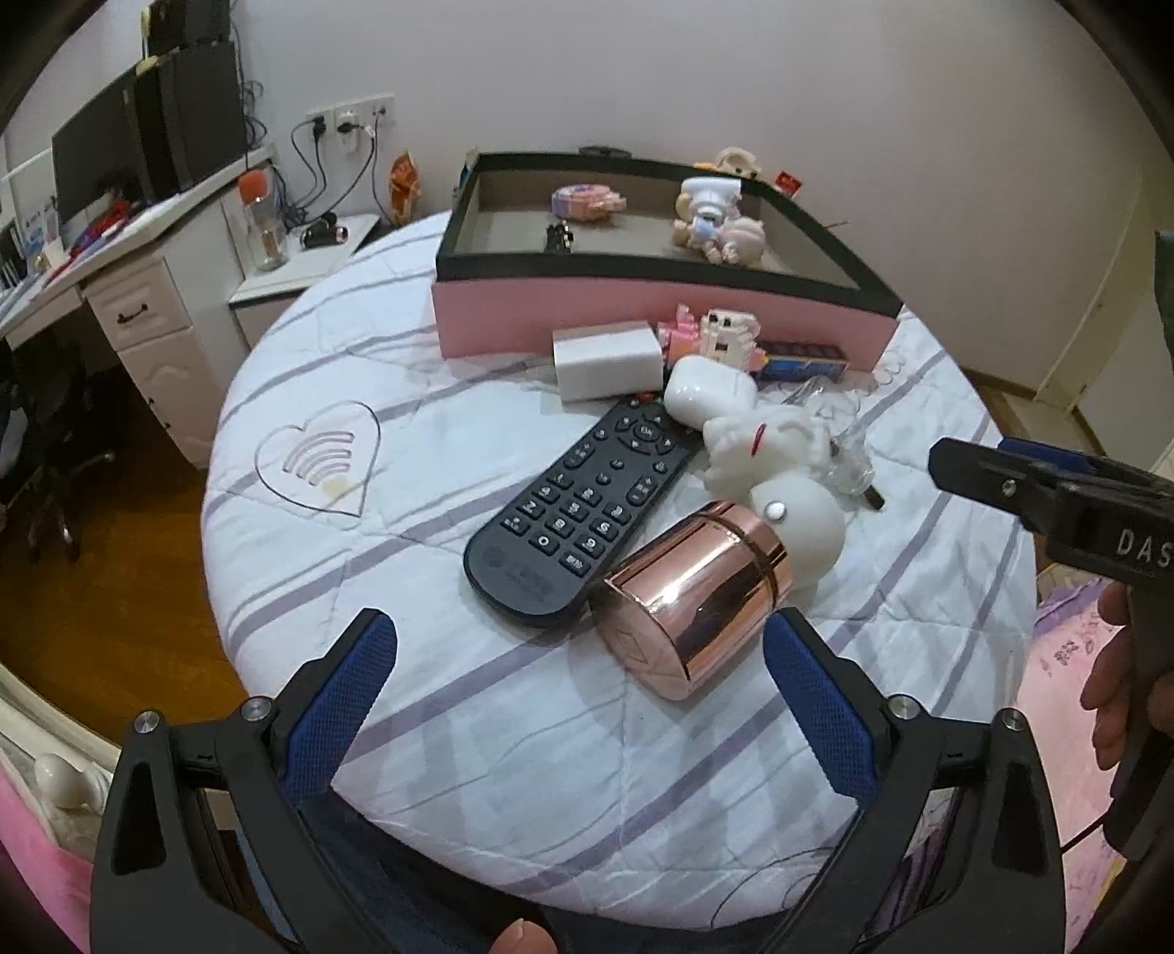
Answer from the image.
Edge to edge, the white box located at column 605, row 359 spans 4.9 cm.
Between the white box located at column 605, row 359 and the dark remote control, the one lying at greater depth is the white box.
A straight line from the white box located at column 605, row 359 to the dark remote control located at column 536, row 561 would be 9.9 cm long.
